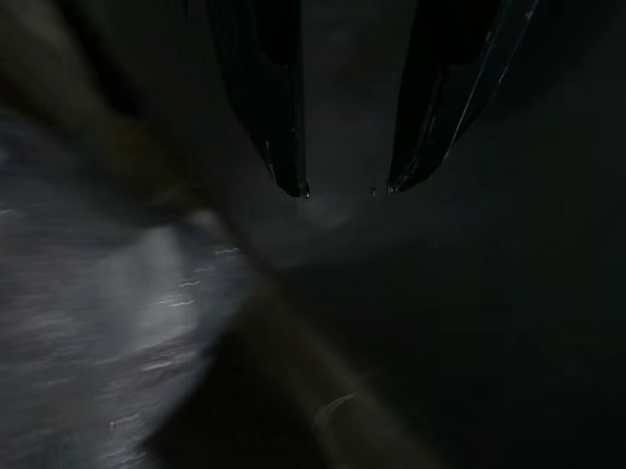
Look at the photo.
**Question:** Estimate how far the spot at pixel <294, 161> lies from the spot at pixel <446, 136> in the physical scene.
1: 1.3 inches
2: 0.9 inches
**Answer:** 1: 1.3 inches

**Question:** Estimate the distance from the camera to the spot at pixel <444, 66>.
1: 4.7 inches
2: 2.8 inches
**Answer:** 2: 2.8 inches

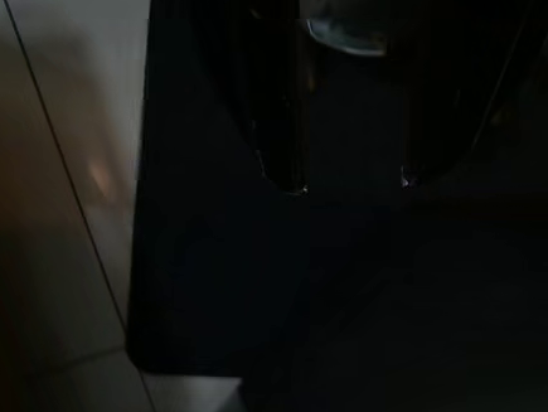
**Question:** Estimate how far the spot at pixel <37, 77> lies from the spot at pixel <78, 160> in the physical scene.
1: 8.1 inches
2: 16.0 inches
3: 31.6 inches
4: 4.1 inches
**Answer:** 4: 4.1 inches

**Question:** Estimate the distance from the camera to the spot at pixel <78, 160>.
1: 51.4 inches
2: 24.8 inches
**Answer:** 2: 24.8 inches

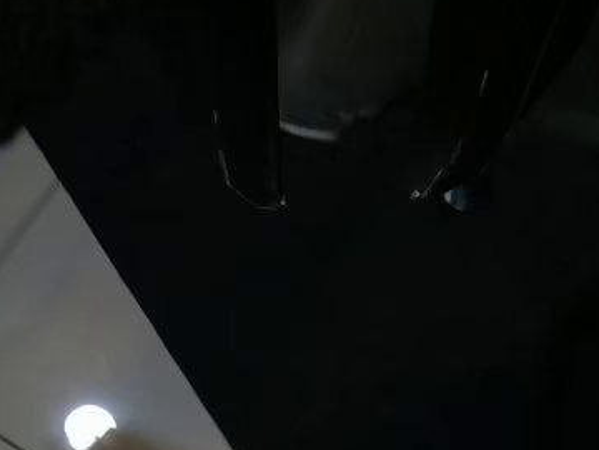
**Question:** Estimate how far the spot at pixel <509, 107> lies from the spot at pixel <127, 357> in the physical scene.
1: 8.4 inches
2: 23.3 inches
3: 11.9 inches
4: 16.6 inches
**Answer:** 2: 23.3 inches

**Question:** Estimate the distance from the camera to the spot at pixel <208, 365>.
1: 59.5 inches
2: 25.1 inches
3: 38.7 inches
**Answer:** 2: 25.1 inches

